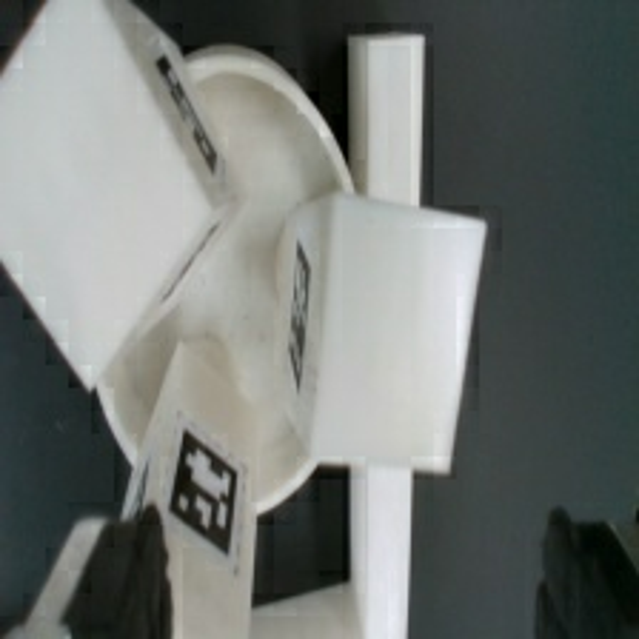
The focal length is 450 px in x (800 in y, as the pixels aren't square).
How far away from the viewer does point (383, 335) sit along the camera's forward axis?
0.322 feet

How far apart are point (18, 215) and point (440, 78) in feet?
0.523

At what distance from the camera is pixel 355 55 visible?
0.173 meters

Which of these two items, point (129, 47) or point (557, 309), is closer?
point (129, 47)

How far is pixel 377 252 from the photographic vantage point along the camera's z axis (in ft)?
0.308

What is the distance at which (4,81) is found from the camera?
83 millimetres

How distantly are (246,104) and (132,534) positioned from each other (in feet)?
0.374

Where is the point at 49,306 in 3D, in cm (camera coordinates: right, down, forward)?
(-5.5, -0.1, 9.1)

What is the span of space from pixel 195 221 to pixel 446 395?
6.0 centimetres

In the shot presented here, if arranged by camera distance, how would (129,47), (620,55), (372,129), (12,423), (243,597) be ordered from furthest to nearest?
(620,55) > (12,423) > (372,129) > (243,597) > (129,47)

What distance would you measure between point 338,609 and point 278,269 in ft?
0.346

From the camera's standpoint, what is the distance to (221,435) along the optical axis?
155mm

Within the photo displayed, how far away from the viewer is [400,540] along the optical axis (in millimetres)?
199

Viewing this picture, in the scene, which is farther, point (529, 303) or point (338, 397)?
point (529, 303)

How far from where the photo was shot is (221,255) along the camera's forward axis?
18.0 cm

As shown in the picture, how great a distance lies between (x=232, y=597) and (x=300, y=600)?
108 mm

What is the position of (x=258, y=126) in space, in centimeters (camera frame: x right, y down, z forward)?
(-2.5, -4.0, 17.3)

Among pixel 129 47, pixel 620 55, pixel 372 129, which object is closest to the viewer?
pixel 129 47

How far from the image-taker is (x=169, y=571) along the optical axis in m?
0.120

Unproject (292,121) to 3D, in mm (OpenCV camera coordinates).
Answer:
(-12, -41, 172)

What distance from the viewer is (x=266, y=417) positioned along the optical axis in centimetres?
19.7

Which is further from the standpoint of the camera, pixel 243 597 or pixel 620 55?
pixel 620 55

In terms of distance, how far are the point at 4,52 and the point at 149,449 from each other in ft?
0.318
